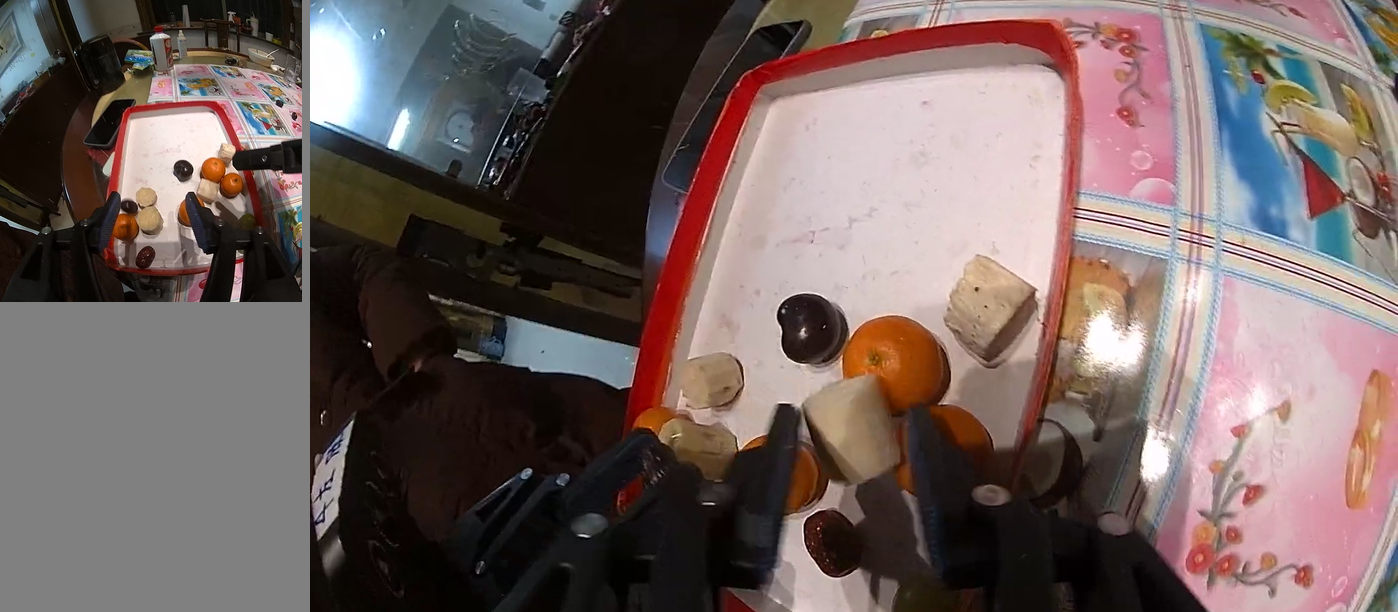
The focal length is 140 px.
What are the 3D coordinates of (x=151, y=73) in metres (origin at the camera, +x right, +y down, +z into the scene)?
(-0.001, -0.298, 0.495)

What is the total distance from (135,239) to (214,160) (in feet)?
0.511

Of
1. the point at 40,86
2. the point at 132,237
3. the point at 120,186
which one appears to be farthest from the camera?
the point at 40,86

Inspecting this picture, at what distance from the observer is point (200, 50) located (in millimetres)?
751

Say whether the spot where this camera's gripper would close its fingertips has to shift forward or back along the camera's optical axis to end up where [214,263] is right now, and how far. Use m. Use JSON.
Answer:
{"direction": "back", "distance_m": 0.085}

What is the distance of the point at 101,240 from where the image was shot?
0.211 ft

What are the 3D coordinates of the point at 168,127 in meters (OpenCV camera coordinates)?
(0.035, -0.047, 0.284)

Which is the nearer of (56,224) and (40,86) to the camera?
(40,86)

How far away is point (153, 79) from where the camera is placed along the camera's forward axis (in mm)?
451

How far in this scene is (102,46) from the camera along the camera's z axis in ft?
1.287

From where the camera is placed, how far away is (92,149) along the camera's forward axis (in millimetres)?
303

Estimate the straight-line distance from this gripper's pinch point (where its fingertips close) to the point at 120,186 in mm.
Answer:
102

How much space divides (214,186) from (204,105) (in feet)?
0.622

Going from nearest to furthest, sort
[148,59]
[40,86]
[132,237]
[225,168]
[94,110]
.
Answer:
1. [132,237]
2. [225,168]
3. [94,110]
4. [148,59]
5. [40,86]

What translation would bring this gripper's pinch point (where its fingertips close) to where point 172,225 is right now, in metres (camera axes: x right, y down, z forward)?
(0.028, 0.060, 0.042)

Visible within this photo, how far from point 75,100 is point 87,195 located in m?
1.338

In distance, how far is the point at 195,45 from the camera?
118.4 centimetres

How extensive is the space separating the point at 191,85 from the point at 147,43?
1372mm

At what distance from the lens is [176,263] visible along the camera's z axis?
139 millimetres

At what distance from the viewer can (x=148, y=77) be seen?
47.4 cm

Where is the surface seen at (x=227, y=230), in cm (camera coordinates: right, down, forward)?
(4.3, 4.4, 6.3)

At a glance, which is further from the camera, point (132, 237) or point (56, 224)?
point (56, 224)

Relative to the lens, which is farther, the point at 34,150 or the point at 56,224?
the point at 56,224

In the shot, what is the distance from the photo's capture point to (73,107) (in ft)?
4.094

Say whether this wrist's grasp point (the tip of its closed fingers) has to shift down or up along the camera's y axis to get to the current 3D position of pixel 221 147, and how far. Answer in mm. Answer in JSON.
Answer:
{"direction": "up", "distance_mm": 47}

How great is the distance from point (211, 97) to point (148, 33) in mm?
1448

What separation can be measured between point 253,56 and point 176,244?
95.8cm
